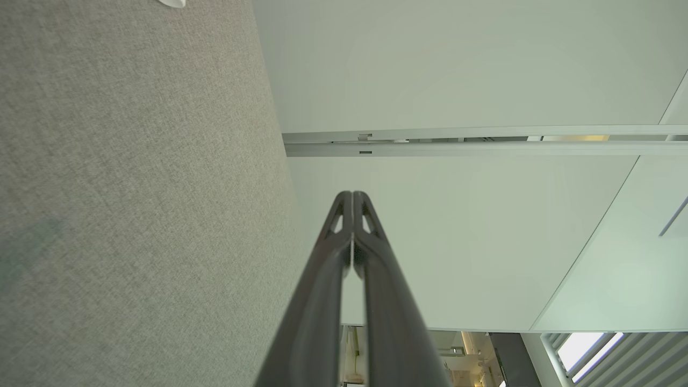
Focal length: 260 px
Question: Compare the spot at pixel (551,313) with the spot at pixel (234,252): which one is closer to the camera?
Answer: The spot at pixel (234,252)

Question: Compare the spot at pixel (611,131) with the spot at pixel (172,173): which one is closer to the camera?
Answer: The spot at pixel (172,173)

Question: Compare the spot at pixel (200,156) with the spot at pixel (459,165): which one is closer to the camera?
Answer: The spot at pixel (200,156)

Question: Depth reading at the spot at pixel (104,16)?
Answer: 135mm

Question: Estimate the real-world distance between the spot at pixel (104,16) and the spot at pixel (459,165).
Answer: 751mm

